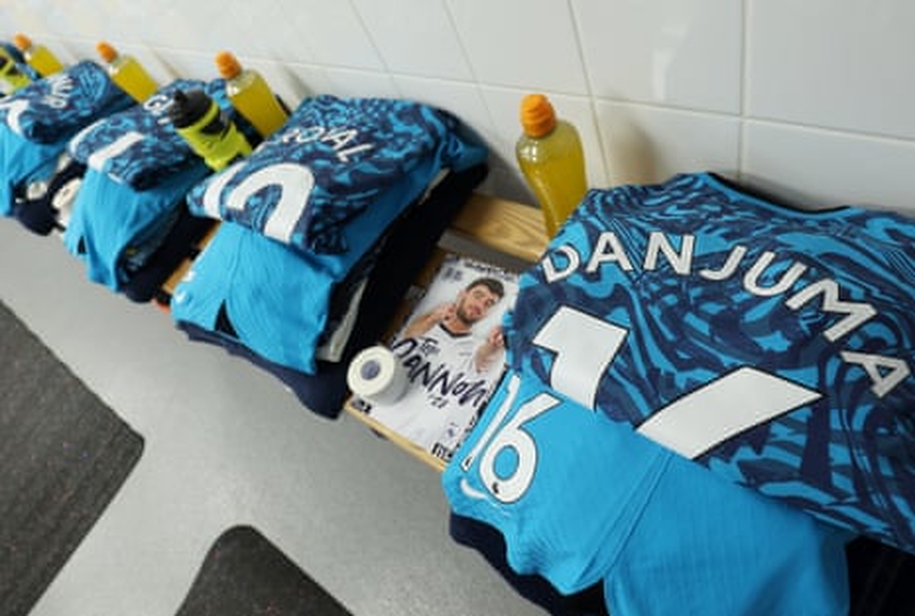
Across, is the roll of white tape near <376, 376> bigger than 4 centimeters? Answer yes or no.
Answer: Yes
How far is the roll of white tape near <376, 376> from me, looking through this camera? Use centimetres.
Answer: The depth is 67.7 centimeters.
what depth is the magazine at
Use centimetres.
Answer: 70.3 centimeters from the camera.
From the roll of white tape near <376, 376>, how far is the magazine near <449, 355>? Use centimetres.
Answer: About 8.7 centimeters, straight-line.
